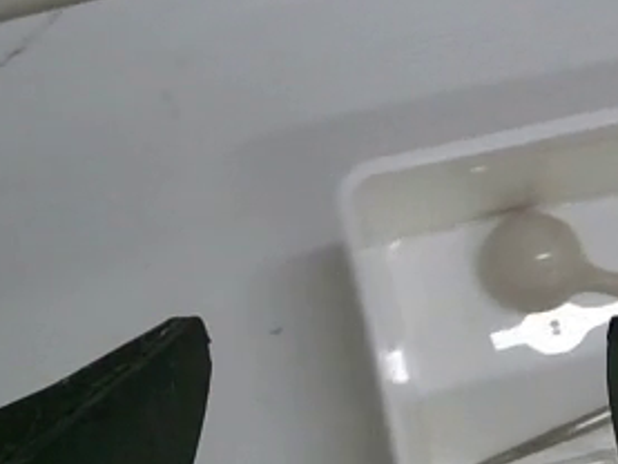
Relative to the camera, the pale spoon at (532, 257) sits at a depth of thirty-nine centimetres.
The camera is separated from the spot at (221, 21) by forty-six centimetres.
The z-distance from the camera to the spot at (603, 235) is forty-one centimetres.
